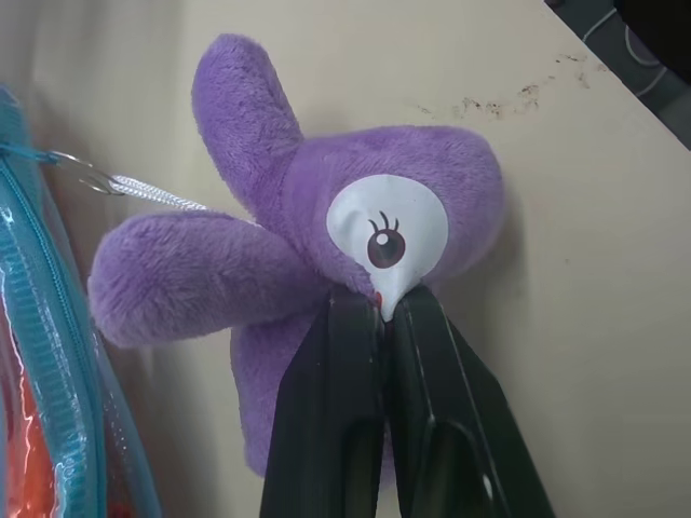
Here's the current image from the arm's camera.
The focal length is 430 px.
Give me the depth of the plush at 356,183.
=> 9.2cm
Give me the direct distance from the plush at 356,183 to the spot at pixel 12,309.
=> 10.8cm
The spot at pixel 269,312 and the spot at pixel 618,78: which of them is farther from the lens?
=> the spot at pixel 618,78
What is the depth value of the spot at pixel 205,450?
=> 14.8cm
